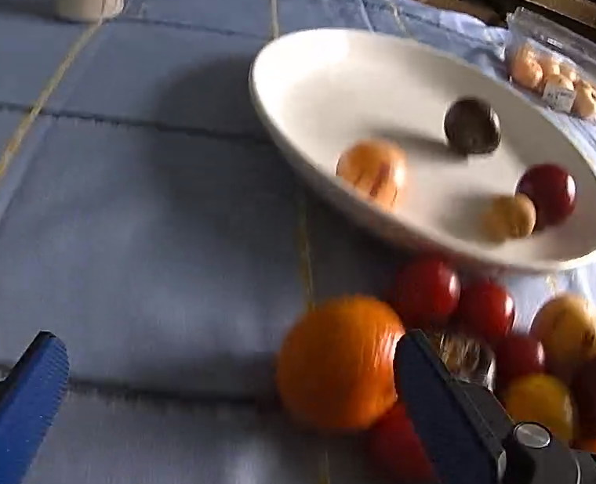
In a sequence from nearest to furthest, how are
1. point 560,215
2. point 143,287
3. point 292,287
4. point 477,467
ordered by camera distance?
point 477,467 → point 143,287 → point 292,287 → point 560,215

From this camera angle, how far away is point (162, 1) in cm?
41.4

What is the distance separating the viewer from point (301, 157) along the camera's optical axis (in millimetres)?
219

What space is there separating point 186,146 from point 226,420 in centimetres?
16.0

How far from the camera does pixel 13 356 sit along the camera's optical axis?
0.501 feet

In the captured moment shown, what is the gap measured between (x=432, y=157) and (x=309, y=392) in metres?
0.213

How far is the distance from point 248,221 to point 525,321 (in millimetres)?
156

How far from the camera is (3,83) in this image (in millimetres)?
259

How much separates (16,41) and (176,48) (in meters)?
0.129

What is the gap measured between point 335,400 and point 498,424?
0.069m

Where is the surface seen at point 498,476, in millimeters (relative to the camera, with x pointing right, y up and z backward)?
(36, -41, -72)

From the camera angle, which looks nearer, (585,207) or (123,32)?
(585,207)

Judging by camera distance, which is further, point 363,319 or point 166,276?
point 166,276

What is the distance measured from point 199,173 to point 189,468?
0.507 feet

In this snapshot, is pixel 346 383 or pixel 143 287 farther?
pixel 143 287

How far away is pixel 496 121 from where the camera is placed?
11.71 inches

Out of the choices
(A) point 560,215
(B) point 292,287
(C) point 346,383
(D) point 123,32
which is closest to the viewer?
(C) point 346,383

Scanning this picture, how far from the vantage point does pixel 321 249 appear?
0.236 m

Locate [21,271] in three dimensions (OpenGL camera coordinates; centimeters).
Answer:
(-11.5, -1.4, -17.8)

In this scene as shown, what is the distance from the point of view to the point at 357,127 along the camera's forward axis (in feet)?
1.033

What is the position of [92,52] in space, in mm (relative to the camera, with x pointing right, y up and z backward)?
(-151, 142, -316)

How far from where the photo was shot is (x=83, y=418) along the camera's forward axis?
0.483ft

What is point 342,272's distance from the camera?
0.228 m
